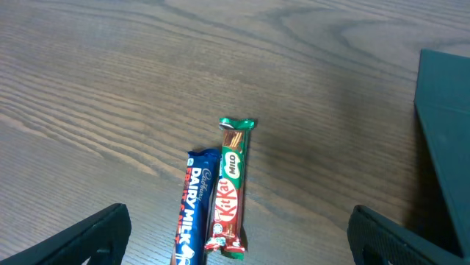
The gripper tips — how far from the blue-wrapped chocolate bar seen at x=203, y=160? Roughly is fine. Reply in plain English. The fingertips are 6 in from the blue-wrapped chocolate bar.
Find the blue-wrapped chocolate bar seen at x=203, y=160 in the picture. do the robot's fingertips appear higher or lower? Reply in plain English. The robot's fingertips are lower in the picture.
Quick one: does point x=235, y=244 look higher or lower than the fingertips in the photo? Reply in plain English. In the photo, point x=235, y=244 appears lower than the fingertips.
